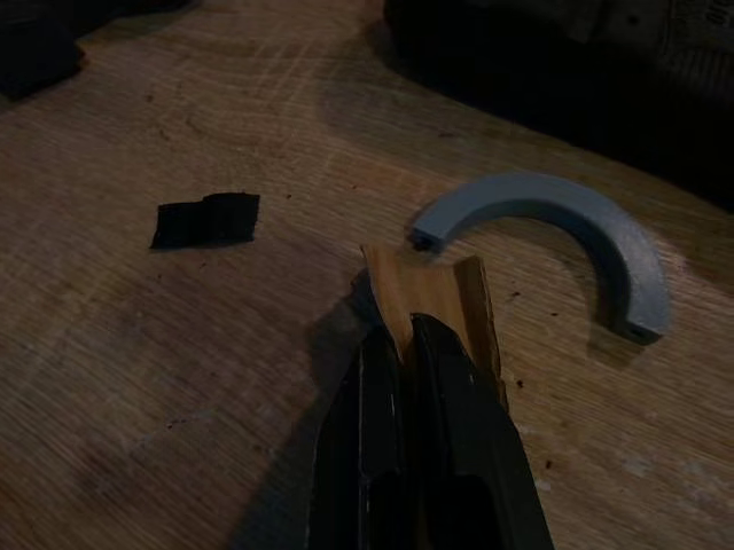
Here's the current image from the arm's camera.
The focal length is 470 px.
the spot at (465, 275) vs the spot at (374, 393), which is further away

the spot at (465, 275)

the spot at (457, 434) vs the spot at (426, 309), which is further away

the spot at (426, 309)

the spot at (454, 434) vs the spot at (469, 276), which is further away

the spot at (469, 276)

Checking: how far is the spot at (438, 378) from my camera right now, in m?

0.081 m

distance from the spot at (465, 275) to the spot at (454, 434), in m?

0.058 m

